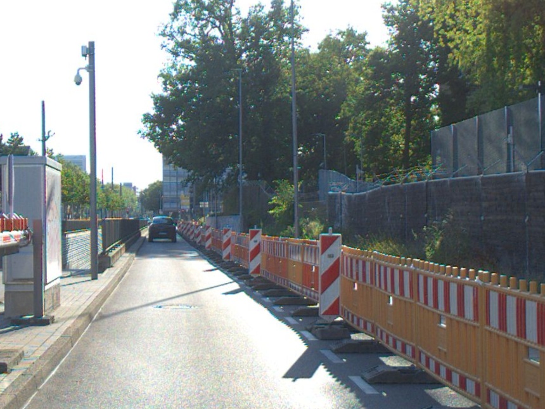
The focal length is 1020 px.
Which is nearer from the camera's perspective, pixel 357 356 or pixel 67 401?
pixel 67 401

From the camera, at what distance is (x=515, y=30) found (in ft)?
146

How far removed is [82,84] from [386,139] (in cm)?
4736

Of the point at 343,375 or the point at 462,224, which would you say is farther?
the point at 462,224

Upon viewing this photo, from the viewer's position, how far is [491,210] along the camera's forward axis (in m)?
21.4

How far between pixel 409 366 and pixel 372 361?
0.63 metres

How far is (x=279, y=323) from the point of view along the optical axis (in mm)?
15198

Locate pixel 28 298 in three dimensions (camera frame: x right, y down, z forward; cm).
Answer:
(-336, 124, 1397)

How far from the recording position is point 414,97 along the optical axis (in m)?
68.8

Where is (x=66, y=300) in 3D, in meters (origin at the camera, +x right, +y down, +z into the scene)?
(-3.59, 1.59, 17.69)

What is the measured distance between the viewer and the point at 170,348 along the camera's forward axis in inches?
479

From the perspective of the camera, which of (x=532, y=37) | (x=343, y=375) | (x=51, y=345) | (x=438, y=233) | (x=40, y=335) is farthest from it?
(x=532, y=37)

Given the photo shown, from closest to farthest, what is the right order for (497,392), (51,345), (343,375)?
(497,392) → (343,375) → (51,345)

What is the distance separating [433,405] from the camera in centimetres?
886

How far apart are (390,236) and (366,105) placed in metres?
41.3

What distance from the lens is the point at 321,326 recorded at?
13.7 meters

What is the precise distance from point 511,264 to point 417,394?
1145 cm

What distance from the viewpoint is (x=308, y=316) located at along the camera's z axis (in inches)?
640

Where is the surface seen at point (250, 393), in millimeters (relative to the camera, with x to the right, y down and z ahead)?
(-197, 1607, 9132)

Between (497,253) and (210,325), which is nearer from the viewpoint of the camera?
(210,325)

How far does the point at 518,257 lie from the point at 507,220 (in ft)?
2.80

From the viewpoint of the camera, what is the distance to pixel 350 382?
993cm

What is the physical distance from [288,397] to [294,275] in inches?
439
